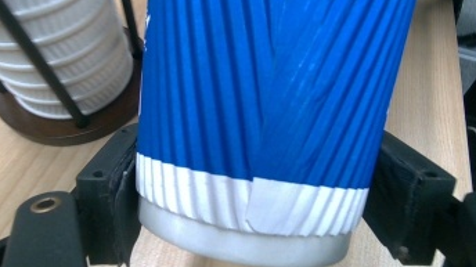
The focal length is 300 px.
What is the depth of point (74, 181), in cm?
17.8
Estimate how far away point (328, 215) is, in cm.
6.1
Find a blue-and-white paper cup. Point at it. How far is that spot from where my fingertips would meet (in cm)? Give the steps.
Where the fingertips would meet: at (241, 144), depth ≈ 11.4 cm
Blue-and-white paper cup: at (277, 32), depth ≈ 5.1 cm
Ahead = object depth − fingertip depth = 5.1 − 11.4 = -6.3 cm
Right of the fingertips ≈ 0.1 cm
Down from the fingertips ≈ -2.3 cm
Distance = √(ahead² + right² + down²) = √((-6.3)² + 0.1² + (-2.3)²) = 6.7 cm
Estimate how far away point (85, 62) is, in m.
0.160
